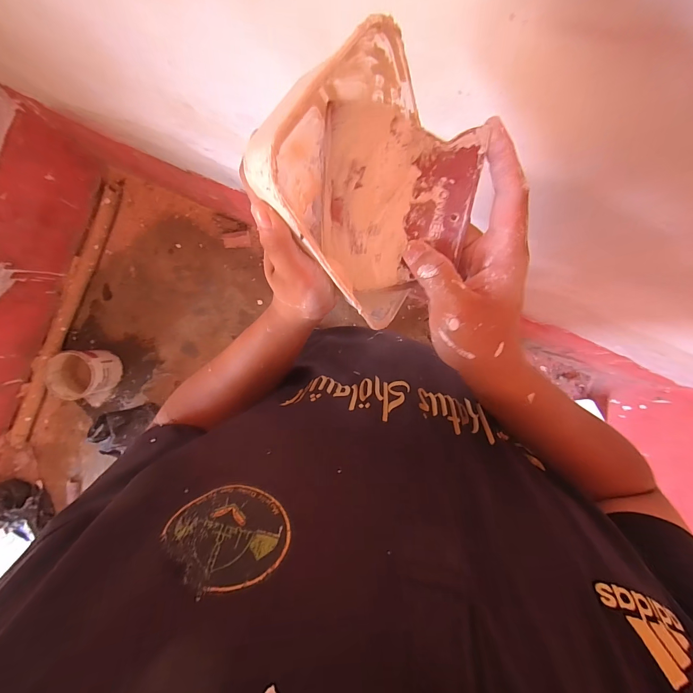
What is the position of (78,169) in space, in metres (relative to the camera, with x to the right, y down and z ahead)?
(-1.007, -0.664, 1.248)

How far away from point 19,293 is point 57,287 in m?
0.149

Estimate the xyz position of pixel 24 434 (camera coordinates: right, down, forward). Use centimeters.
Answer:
(-131.2, 35.8, 135.3)

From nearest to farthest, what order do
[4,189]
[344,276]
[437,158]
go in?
[437,158] < [344,276] < [4,189]

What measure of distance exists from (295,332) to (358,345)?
0.355ft

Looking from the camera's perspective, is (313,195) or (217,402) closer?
(313,195)

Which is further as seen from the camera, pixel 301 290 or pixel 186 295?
pixel 186 295

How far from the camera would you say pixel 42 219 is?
1.199 m

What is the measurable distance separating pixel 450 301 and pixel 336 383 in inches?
5.30

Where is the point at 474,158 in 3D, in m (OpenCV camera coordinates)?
(0.080, -0.118, 0.208)

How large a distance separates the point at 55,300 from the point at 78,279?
0.415 feet

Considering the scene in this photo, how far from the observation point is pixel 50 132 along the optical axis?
3.597 ft

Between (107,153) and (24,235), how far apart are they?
447 mm

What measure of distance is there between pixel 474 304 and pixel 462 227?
5.7cm

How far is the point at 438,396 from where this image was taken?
29.8 cm

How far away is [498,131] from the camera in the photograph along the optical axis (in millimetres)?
198

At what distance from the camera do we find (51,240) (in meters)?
1.257

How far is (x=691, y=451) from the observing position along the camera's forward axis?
110.3 centimetres

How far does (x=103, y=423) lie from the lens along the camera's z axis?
1228 mm

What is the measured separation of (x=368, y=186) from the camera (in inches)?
9.01

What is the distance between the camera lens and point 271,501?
0.591ft

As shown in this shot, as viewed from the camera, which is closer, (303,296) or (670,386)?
(303,296)

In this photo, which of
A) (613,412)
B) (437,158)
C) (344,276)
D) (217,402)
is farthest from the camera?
(613,412)
